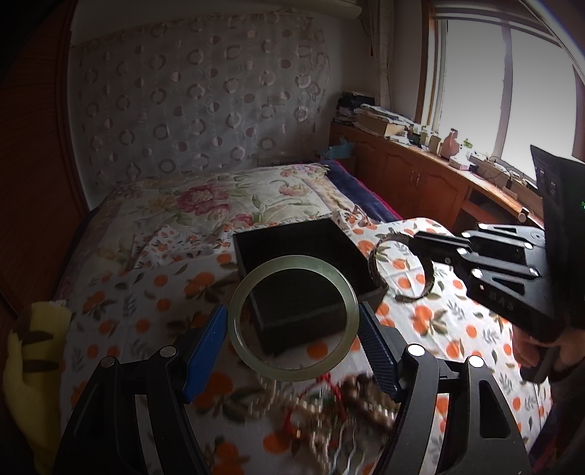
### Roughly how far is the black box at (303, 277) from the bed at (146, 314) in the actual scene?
19.9 cm

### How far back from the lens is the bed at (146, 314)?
22.0 cm

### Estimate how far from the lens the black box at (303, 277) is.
26.9 cm

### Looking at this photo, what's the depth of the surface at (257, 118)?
175.9 cm

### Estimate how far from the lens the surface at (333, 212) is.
89.4 cm

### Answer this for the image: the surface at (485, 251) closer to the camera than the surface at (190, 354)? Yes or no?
No

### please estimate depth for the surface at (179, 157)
169.0 cm

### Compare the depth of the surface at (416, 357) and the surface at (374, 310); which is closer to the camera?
The surface at (416, 357)

